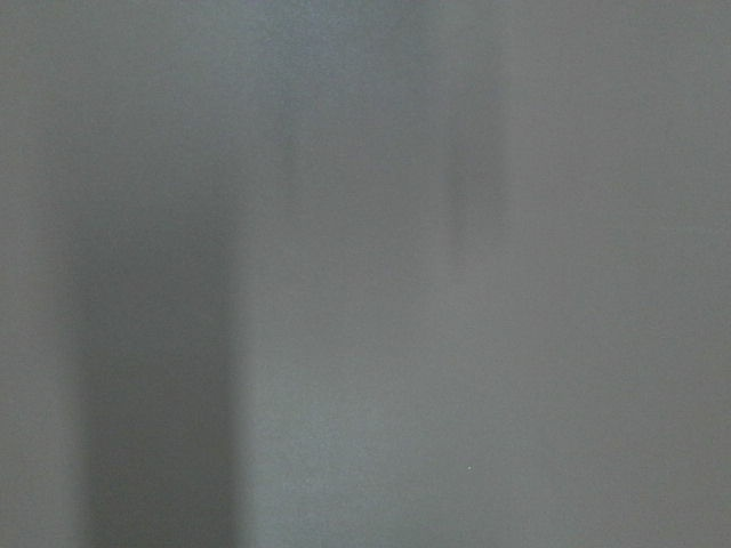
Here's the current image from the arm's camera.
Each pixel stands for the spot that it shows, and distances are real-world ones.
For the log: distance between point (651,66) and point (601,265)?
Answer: roughly 13.2 cm
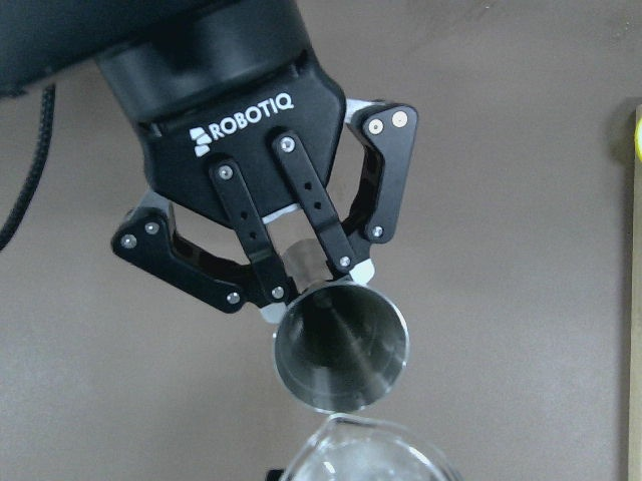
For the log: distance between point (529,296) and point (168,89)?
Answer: roughly 32.0 cm
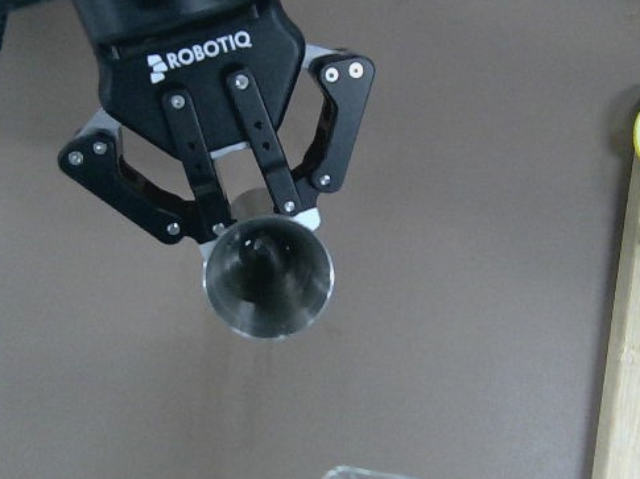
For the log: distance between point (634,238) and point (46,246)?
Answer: roughly 40.2 cm
